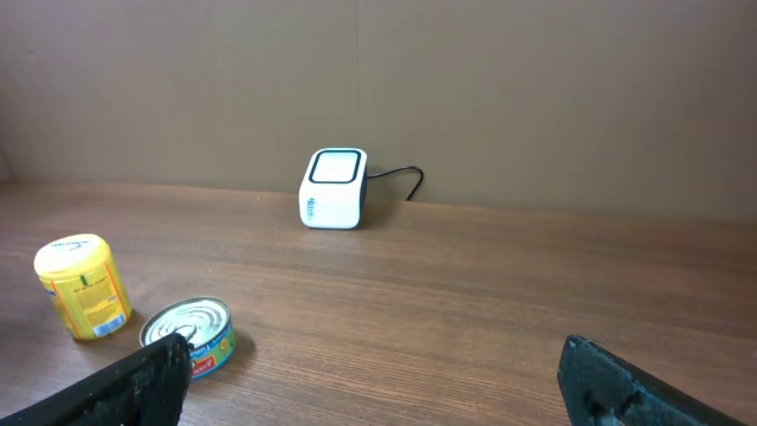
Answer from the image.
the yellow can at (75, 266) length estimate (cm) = 10.1
